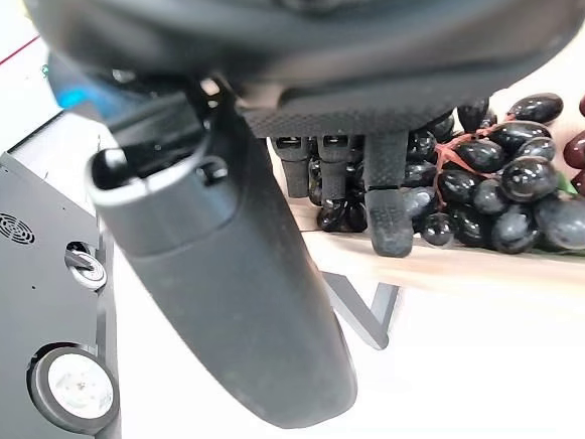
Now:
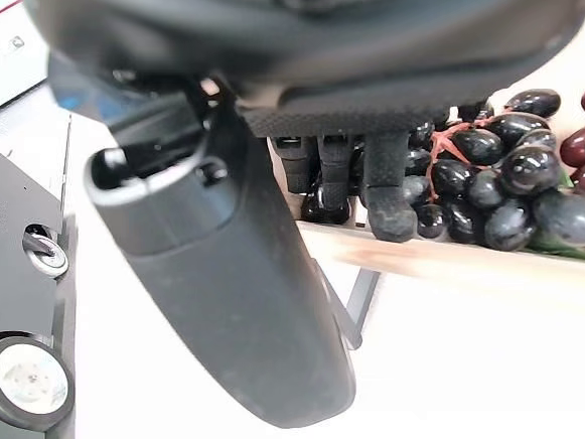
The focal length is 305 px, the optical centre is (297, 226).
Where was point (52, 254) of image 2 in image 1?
[92, 268]
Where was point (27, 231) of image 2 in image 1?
[68, 248]
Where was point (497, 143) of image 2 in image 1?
[499, 152]
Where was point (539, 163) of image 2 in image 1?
[534, 174]
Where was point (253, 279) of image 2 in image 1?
moved
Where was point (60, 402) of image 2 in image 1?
[107, 407]
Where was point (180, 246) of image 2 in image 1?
on the gripper
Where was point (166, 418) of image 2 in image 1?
[204, 420]
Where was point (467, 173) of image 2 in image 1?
[472, 182]
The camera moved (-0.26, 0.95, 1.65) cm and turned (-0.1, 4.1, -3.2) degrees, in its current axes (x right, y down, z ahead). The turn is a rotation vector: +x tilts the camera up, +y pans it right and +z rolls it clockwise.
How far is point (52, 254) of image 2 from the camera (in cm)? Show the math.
Match in image 1: (92, 268)
Lens distortion: small
Corrected for the turn = (92, 268) rotated by (0.1, -4.1, 3.2) degrees = (57, 257)
Parallax in x = 57 - 52 = 5 px, too small to triangulate
Depth by eye ~ 87.6 cm
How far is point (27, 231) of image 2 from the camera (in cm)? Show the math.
Match in image 1: (68, 248)
Lens distortion: small
Corrected for the turn = (68, 248) rotated by (0.1, -4.1, 3.2) degrees = (31, 235)
Parallax in x = 31 - 27 = 4 px, too small to triangulate
Depth by eye ~ 85.2 cm
